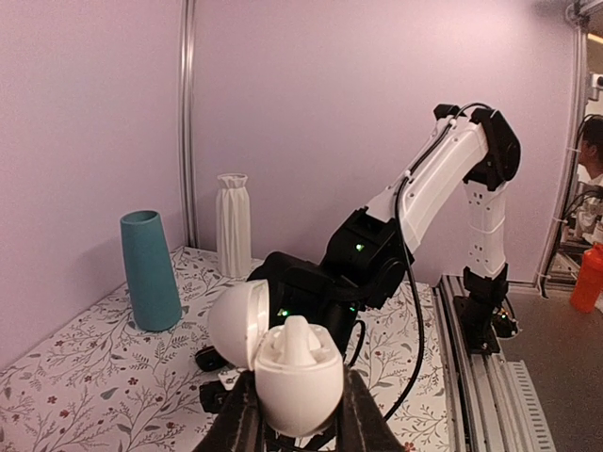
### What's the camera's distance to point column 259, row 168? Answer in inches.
33.0

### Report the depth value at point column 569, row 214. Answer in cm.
61.8

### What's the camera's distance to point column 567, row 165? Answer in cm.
59.6

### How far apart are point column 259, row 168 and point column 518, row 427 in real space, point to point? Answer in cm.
80.0

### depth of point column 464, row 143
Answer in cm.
33.1

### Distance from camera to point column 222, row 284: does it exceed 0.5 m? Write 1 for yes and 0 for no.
1

